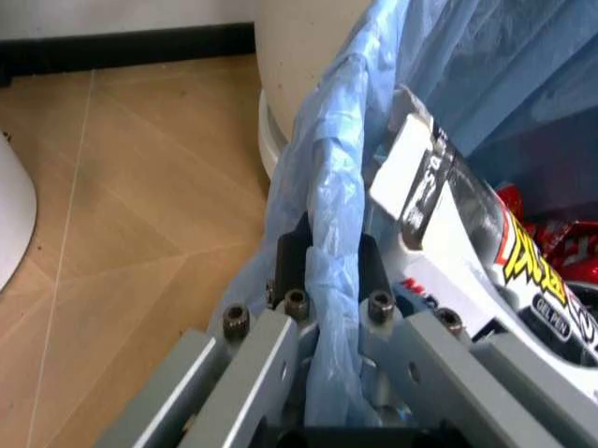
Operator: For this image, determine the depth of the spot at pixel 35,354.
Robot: about 16.4 inches
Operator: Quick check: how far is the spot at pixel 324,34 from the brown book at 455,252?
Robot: no brown book in this image
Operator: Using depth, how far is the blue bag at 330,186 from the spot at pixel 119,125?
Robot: about 26.8 inches
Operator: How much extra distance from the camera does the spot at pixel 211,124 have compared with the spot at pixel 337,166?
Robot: about 22.1 inches
